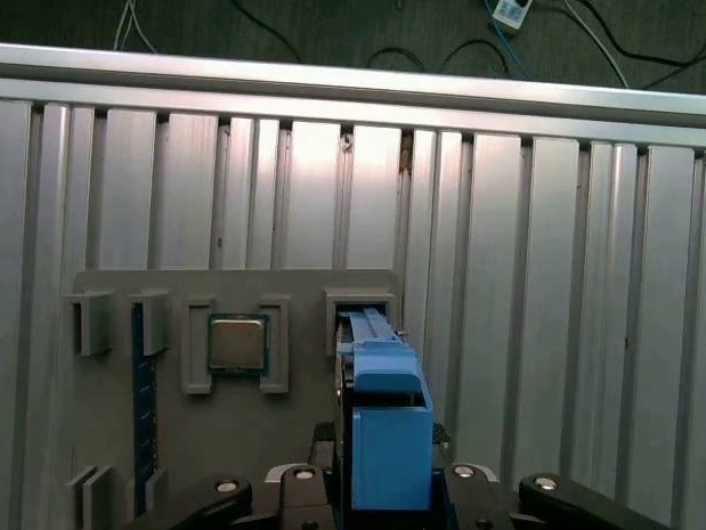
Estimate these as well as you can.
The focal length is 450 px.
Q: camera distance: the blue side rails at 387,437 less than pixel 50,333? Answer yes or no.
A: Yes.
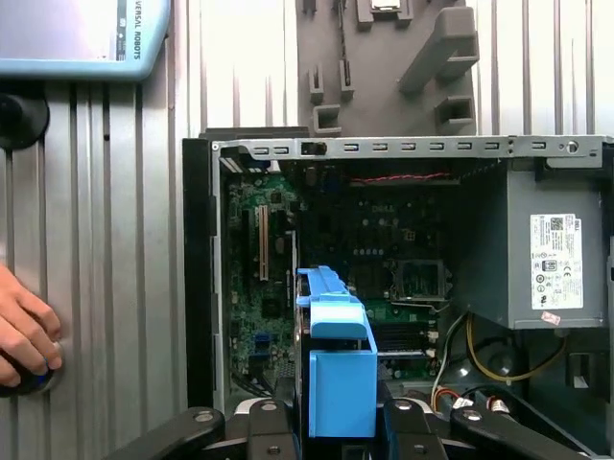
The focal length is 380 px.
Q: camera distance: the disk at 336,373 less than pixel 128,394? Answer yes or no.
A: Yes.
